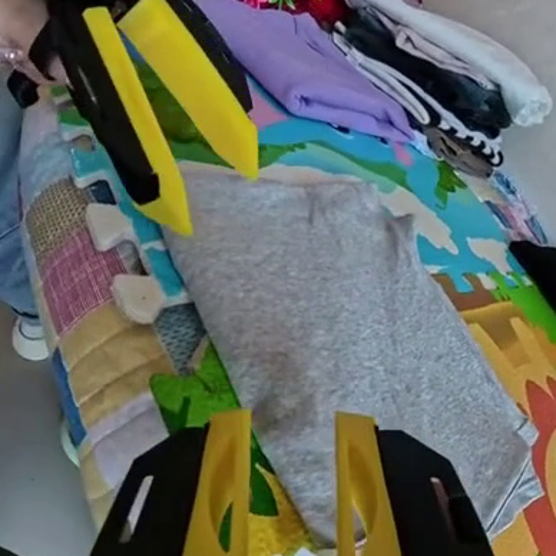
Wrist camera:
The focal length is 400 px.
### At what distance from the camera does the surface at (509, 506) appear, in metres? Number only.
0.293

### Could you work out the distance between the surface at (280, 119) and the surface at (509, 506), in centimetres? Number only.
58.9

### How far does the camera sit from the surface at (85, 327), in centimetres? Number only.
31.0

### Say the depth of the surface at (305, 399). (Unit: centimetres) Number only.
26.8

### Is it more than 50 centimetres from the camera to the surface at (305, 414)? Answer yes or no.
no

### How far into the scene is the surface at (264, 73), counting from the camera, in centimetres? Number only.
65.6

